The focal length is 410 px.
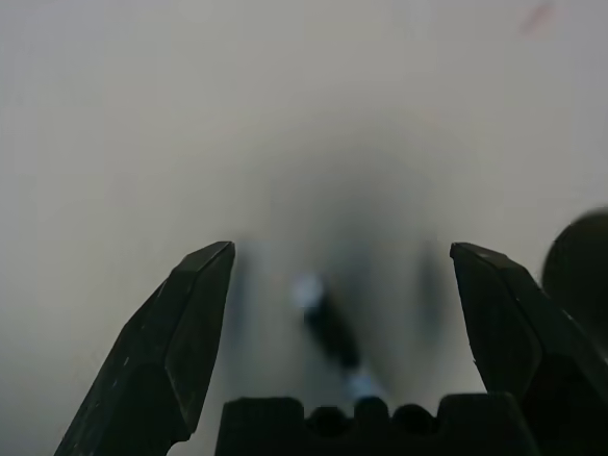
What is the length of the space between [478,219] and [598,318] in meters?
0.058

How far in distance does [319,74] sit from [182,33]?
0.047 metres

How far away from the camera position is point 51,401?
141 millimetres

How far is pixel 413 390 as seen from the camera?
0.568 feet

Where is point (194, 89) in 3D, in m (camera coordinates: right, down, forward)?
(-0.036, -0.046, 0.133)

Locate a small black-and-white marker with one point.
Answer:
(335, 334)

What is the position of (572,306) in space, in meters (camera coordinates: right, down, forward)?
(0.108, 0.032, 0.165)

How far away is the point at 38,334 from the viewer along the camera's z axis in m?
0.137

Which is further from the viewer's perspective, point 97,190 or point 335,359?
point 335,359

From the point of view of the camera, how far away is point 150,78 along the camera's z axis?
130mm

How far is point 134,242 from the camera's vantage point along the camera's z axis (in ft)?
0.453

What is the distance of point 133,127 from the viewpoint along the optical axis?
5.18 inches

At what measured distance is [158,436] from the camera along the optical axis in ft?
0.253

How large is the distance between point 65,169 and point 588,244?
0.641ft

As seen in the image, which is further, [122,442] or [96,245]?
[96,245]

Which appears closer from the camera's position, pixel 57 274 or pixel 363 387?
pixel 57 274

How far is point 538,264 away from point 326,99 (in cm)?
11.5

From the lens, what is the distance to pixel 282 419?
0.061m
